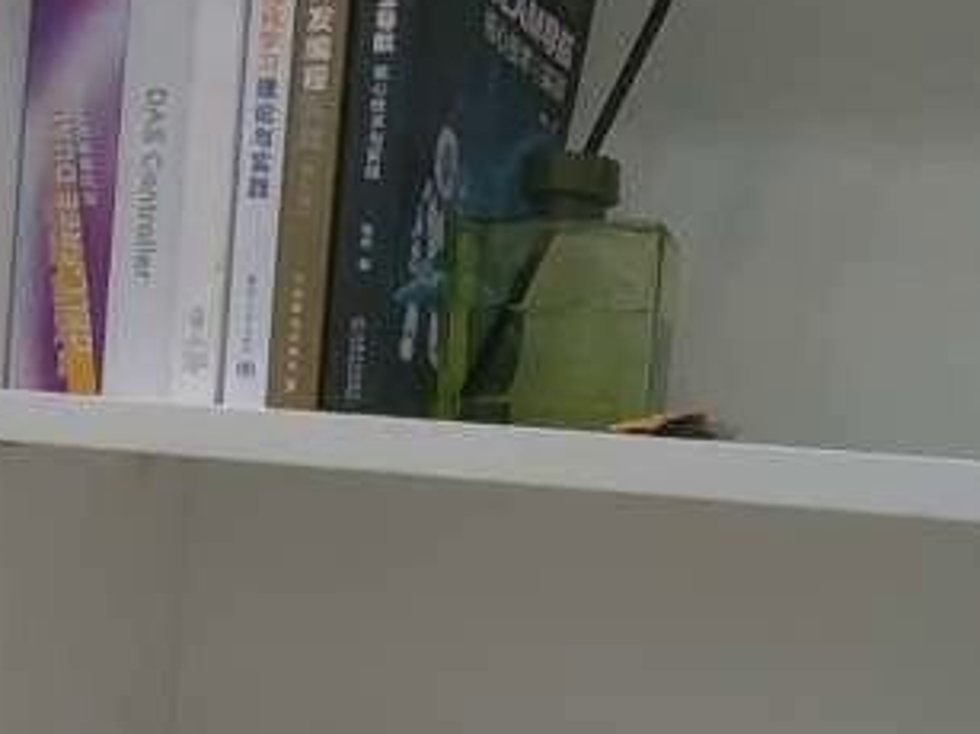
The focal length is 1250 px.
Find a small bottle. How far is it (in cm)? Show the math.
Pixel: (560, 307)
Endpoints: (449, 280), (672, 299)
Span in pixels = √((672 − 449)² + (299 − 280)²) = 224 px
Real span ≈ 9.0 cm
Distance from the camera = focal length × real span ÷ span in pixels = 1250 × 9.0 ÷ 224 = 50.2 cm
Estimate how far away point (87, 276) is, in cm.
48.7
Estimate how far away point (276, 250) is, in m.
0.462
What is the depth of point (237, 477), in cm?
65.8
